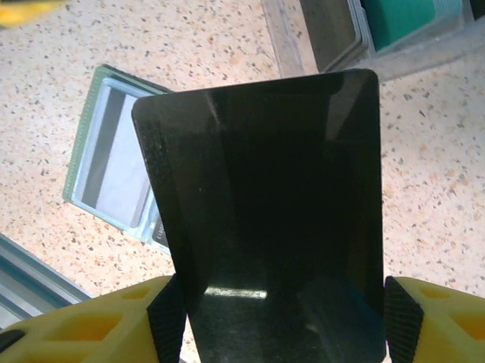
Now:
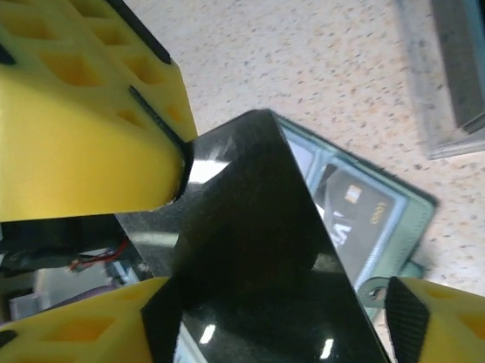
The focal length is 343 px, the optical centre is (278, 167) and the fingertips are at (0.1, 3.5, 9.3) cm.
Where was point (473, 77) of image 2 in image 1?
[339, 12]
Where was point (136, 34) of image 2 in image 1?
out of view
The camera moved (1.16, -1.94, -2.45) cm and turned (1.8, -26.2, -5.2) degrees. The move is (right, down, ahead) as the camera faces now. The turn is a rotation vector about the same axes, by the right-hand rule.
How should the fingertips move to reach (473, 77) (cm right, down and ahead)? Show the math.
Match in image 1: (339, 12)
Lens distortion: small
Corrected for the turn = (339, 12) rotated by (-1.8, 26.2, 5.2) degrees = (545, 7)
Disparity in x = 545 - 473 = 72 px
Pixels from centre = 545 - 278 = 267 px
Depth = (focal length * move right - pixels from centre * move ahead) / disparity = (343 * 1.16 - 267 * (-2.45)) / 72 = (397.88 - (-654.15)) / 72 = 1052.03 / 72 = 14.6 cm
Right of the camera = (x - centre x) * depth / focal length = (473 - 278) * 14.6 / 343 = 8.3 cm
Down from the camera = (y - centre y) * depth / focal length = (77 - 167) * 14.6 / 343 = -3.8 cm
From the fingertips = (right, down, depth) - fingertips = (8.3, -3.8, 14.6) - (0.1, 3.5, 9.3) = (8.2, -7.3, 5.3) cm
Between the fingers? no
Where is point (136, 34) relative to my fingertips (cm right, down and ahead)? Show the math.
Match in image 1: out of view, so can't triangulate
Depth ~ 9.5 cm
Right of the camera = (x - centre x) * depth / focal length = (136 - 278) * 9.5 / 343 = -3.9 cm
Down from the camera = (y - centre y) * depth / focal length = (34 - 167) * 9.5 / 343 = -3.7 cm
From the fingertips = (right, down, depth) - fingertips = (-3.9, -3.7, 9.5) - (0.1, 3.5, 9.3) = (-4.0, -7.2, 0.2) cm
Between the fingers? no
